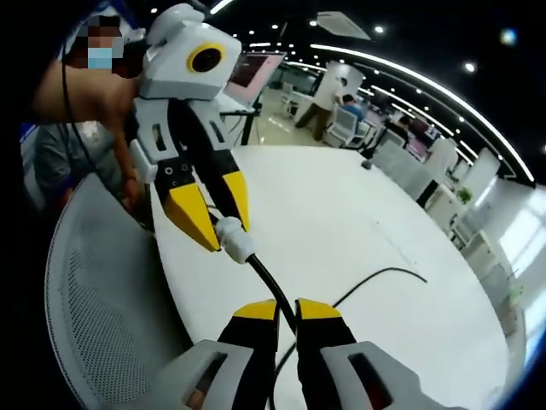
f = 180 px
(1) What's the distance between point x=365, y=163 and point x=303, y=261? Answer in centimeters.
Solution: approx. 84 centimetres
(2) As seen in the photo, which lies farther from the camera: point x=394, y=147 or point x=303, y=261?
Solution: point x=394, y=147
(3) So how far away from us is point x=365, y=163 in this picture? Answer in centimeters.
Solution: approx. 95 centimetres
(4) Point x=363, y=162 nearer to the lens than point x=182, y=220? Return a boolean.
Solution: false
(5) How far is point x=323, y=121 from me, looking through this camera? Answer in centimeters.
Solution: approx. 315 centimetres
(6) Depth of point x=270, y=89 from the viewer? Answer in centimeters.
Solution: approx. 469 centimetres
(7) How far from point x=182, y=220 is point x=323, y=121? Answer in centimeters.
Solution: approx. 364 centimetres
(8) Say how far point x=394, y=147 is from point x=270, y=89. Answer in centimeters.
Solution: approx. 507 centimetres
